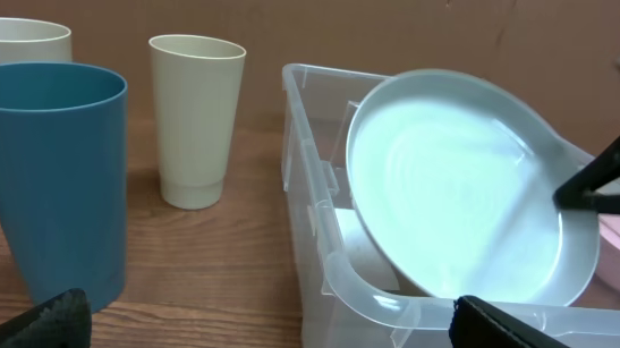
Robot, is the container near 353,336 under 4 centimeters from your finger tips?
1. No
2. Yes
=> 1
